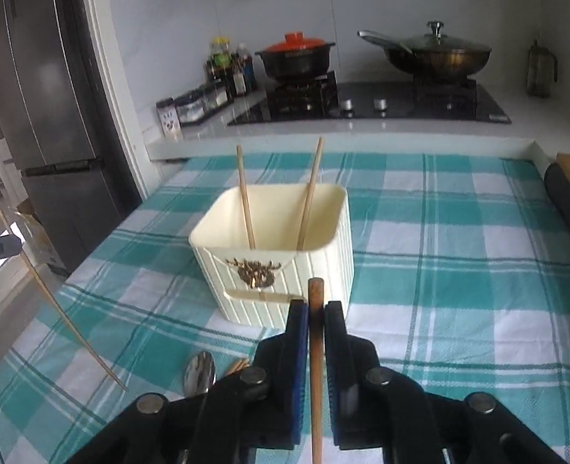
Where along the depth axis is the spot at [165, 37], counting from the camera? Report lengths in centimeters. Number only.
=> 93.0
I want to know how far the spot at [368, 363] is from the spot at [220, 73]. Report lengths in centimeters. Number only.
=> 127.0
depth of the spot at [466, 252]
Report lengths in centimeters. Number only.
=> 42.6
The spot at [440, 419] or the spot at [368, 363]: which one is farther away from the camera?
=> spot at [368, 363]
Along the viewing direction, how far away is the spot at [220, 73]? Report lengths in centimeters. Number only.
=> 115.5
